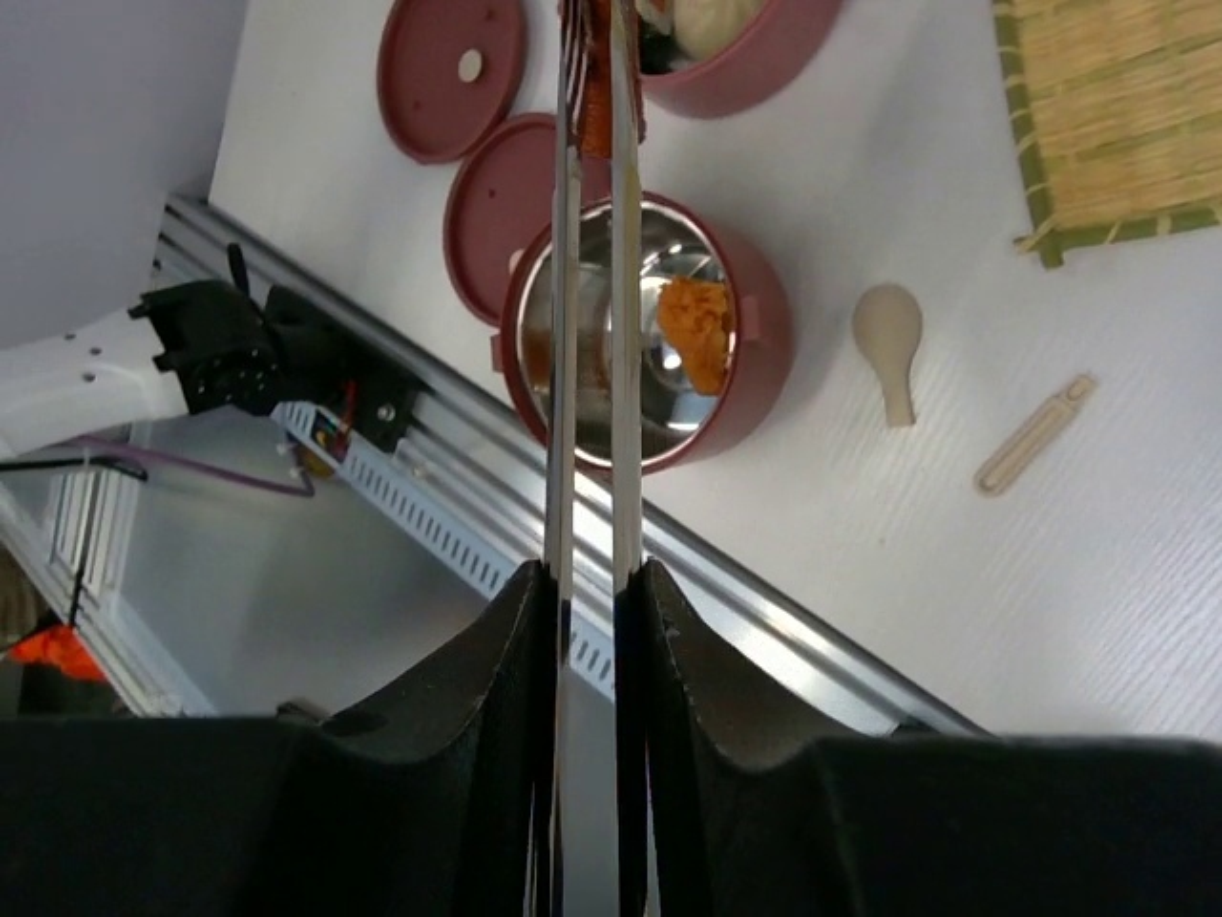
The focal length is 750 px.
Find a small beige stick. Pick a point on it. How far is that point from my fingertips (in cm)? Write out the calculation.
Where the fingertips would meet: pixel (592, 566), depth: about 14.9 cm
Small beige stick: pixel (999, 472), depth: about 37.6 cm
Ahead = object depth - fingertip depth = 37.6 - 14.9 = 22.7 cm
Right of the fingertips: about 20.0 cm
Down from the fingertips: about -1.6 cm
Distance = sqrt(ahead^2 + right^2 + down^2) = sqrt(22.7^2 + 20.0^2 + (-1.6)^2) = 30.3 cm
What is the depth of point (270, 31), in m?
0.65
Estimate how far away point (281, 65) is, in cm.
64.8
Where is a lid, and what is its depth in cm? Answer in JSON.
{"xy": [451, 58], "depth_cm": 53.5}
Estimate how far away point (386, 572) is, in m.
0.63
